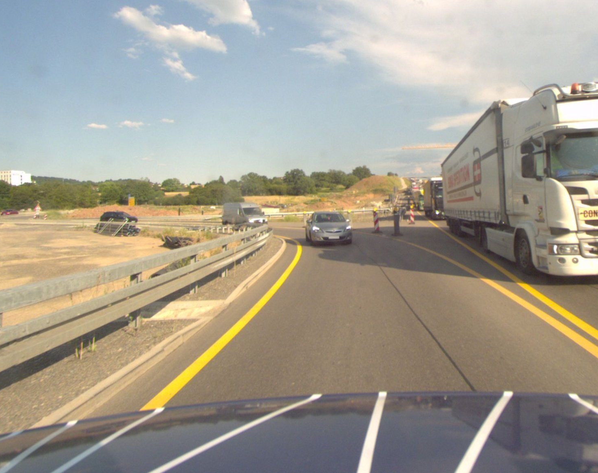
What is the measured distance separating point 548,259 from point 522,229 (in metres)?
1.13

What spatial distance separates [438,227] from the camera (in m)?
24.3

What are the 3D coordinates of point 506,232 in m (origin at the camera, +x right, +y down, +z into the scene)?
(5.57, -0.07, 9.03)

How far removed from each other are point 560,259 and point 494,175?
11.2 ft

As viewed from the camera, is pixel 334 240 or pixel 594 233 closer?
pixel 594 233

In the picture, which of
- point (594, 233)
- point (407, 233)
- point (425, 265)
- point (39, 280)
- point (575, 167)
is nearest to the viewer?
point (594, 233)

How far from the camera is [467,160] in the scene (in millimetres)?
11941

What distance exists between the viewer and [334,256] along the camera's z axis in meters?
12.9

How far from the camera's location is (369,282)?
26.7 feet

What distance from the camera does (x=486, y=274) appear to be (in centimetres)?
786

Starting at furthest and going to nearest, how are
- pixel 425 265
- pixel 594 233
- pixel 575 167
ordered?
pixel 425 265 → pixel 575 167 → pixel 594 233

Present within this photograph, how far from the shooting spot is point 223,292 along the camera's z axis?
804 cm

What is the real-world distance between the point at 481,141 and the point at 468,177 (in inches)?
104

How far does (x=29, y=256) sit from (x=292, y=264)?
78.7 ft

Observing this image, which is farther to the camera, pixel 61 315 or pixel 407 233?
pixel 407 233

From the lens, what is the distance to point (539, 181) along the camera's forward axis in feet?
22.0

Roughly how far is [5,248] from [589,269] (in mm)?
38435

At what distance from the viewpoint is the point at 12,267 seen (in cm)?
2416

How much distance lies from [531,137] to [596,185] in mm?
1490

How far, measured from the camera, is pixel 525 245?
6632 millimetres

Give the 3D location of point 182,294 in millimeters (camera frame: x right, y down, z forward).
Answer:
(-1661, 857, 6304)

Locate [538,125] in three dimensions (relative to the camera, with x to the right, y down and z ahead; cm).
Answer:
(441, -203, 593)

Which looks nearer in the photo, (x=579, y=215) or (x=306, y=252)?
(x=579, y=215)
